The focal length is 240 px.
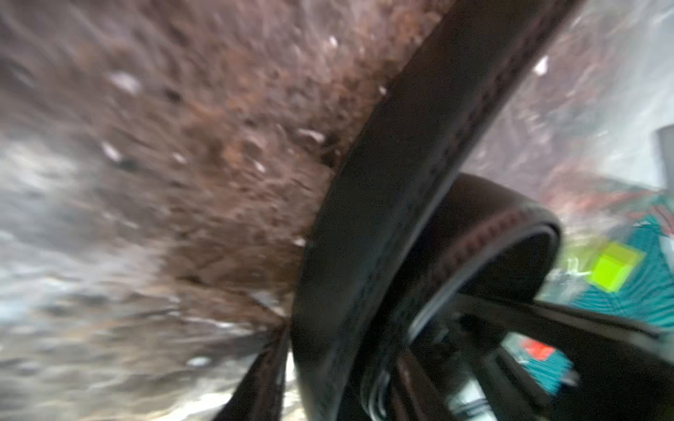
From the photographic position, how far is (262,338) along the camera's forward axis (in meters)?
0.092

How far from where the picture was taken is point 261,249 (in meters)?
0.076

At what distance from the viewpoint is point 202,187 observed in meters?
0.060

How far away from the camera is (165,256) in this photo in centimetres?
6.3

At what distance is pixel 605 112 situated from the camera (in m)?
0.150

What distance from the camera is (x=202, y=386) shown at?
0.290 ft

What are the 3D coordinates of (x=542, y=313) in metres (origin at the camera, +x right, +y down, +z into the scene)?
(0.084, 0.040, 0.094)

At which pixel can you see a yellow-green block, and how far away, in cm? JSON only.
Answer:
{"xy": [613, 267], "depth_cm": 31.5}

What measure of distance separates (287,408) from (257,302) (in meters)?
0.076

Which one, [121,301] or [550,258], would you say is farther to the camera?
[550,258]

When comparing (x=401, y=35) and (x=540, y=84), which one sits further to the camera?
(x=540, y=84)

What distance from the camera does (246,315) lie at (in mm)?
84

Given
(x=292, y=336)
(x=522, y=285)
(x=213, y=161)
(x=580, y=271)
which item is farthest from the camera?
(x=580, y=271)

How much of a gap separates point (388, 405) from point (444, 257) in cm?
5.4

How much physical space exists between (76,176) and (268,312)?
0.065 m

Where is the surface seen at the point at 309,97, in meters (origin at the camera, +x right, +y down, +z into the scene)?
(-0.006, -0.027, 0.063)

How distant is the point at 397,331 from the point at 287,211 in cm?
4.6

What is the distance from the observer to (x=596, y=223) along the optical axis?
25.1 cm

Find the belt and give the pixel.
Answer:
(364, 236)
